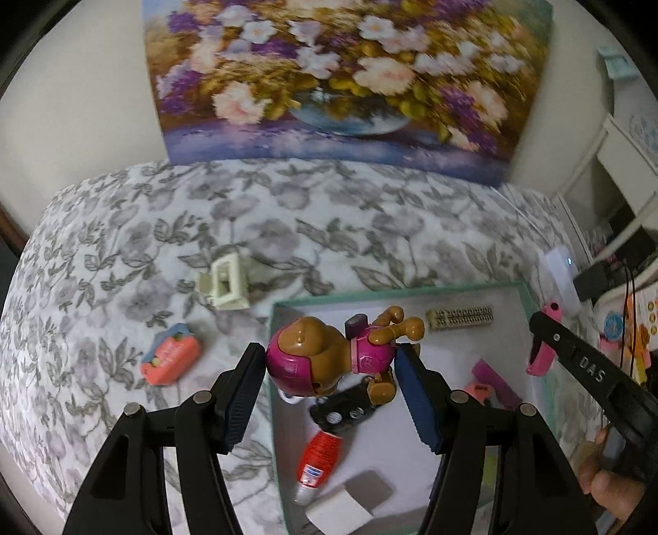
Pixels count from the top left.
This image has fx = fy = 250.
**Question:** Next, the distance between the bedspread at (165, 231) and point (492, 195).
(A) 513 mm
(B) 240 mm
**Answer:** A

**Question:** At what distance from the camera does point (492, 195) appear?
(A) 752 mm
(B) 511 mm
(C) 348 mm
**Answer:** C

**Question:** I want to know how far the toy dog at (329, 358) is from the camera.
(A) 147 mm
(B) 211 mm
(C) 103 mm
**Answer:** C

**Question:** Tell me how far into the scene the box at (403, 295) sits, measured from the camera.
(A) 432 mm
(B) 794 mm
(C) 235 mm
(D) 1460 mm
**Answer:** C

**Question:** what is distance of point (445, 177) to the camera
(A) 684 mm
(B) 353 mm
**Answer:** B

**Question:** What is the distance between the camera and the bedspread at (165, 231)?
(A) 285 mm
(B) 176 mm
(C) 460 mm
**Answer:** A

**Question:** Given 170 mm, is point (473, 226) nearer the camera than that?
(A) Yes
(B) No
**Answer:** B

